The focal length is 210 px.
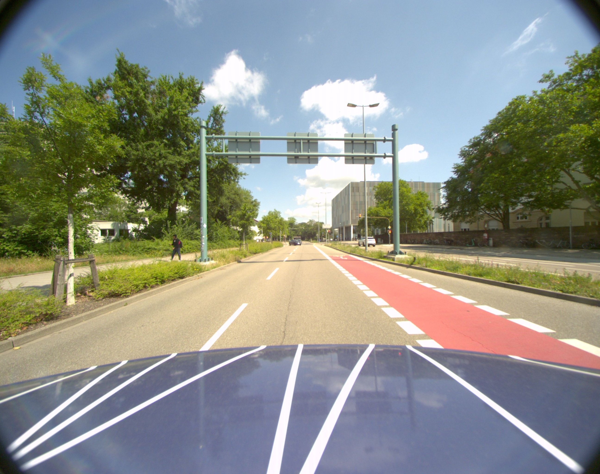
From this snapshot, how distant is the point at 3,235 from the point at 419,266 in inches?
808

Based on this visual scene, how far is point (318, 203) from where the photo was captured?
76664 mm

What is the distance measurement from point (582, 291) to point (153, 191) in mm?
26398

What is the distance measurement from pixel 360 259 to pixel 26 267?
16841 mm

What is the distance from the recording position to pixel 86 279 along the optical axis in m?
5.76

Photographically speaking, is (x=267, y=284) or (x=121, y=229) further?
(x=121, y=229)

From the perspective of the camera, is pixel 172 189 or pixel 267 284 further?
pixel 172 189

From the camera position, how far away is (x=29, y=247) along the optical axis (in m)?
11.4

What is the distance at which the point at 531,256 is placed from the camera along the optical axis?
17.5 metres

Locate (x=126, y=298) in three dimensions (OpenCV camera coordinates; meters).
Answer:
(-4.55, 1.55, 5.50)

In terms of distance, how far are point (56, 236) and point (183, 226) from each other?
10915 mm

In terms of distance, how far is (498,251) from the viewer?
22.0m

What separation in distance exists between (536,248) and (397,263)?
24.0 metres

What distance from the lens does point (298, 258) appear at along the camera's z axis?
1689 centimetres

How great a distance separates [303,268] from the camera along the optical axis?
11.3 meters

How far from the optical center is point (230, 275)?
9964 mm

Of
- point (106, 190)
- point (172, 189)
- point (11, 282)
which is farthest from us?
point (172, 189)

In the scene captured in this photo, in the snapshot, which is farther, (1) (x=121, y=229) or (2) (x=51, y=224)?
(1) (x=121, y=229)

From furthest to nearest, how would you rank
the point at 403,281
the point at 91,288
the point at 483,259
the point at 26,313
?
the point at 483,259 > the point at 403,281 > the point at 91,288 > the point at 26,313

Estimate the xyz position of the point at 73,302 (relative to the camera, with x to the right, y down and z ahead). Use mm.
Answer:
(-5447, 1501, 5041)

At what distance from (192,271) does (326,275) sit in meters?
5.80

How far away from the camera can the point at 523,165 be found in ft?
66.8

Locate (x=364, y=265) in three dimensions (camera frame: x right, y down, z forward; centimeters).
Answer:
(346, 143, 1147)
